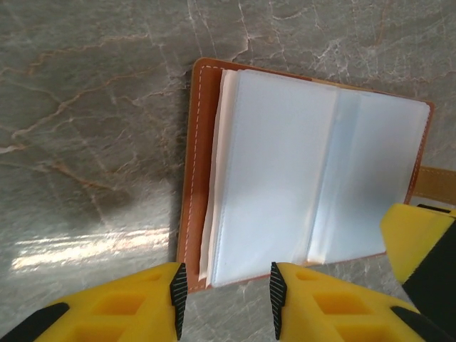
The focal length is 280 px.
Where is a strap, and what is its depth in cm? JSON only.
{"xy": [436, 183], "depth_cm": 17.9}
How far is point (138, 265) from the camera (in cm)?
12.6
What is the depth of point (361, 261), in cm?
19.3
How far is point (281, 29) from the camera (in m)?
0.12
